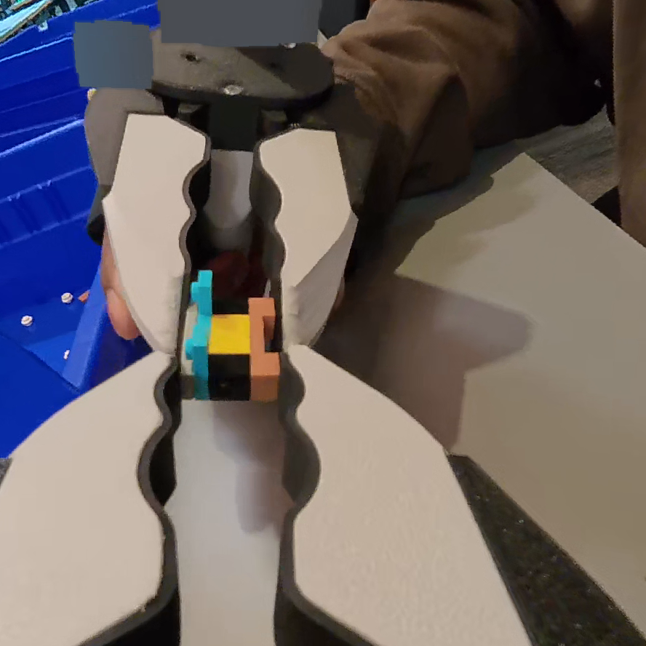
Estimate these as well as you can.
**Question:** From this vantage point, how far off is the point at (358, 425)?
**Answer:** I'd estimate 4.0 in.

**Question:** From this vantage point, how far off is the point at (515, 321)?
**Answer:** I'd estimate 10.7 in.

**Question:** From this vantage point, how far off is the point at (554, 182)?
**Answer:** I'd estimate 13.8 in.

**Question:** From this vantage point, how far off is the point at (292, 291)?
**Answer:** I'd estimate 6.2 in.

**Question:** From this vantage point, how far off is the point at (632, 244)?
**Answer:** I'd estimate 11.4 in.

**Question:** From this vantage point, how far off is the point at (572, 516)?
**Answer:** I'd estimate 7.5 in.

